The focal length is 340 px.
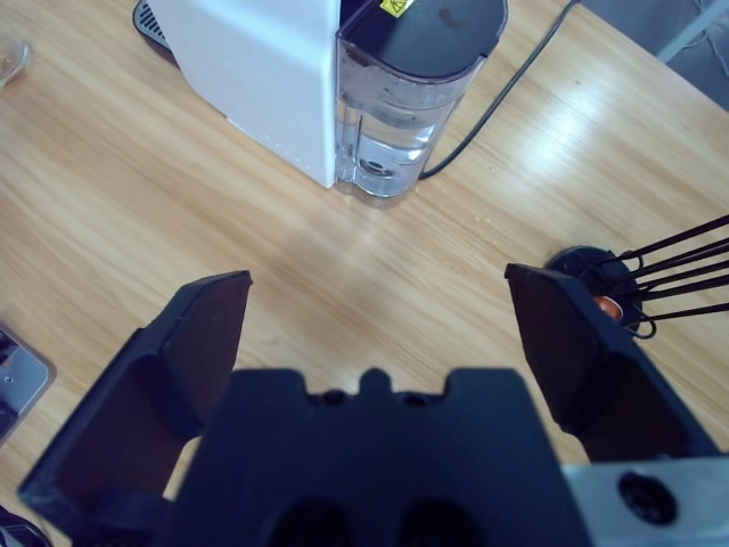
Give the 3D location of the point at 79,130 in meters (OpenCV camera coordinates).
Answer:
(-0.285, -0.154, 0.320)

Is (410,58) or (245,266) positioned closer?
(410,58)

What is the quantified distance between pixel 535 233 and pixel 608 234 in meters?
0.086

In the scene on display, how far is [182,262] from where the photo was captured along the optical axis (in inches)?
12.11

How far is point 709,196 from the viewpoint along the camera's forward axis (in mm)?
395

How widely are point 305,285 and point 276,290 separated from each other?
27mm

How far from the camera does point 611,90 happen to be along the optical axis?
1.340 feet

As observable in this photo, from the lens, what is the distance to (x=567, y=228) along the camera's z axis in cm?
36.4

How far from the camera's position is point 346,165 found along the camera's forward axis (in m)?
0.296

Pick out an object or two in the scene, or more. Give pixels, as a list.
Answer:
- water tank (410, 103)

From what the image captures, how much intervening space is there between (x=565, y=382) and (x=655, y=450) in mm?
24

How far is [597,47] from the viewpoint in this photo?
420 millimetres

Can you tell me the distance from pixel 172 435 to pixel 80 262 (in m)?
0.309

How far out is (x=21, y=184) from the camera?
30.3 cm

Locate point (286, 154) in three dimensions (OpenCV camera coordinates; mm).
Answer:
(-84, -130, 324)

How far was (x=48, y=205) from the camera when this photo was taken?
0.302m

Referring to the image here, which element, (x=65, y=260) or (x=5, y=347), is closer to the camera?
(x=5, y=347)
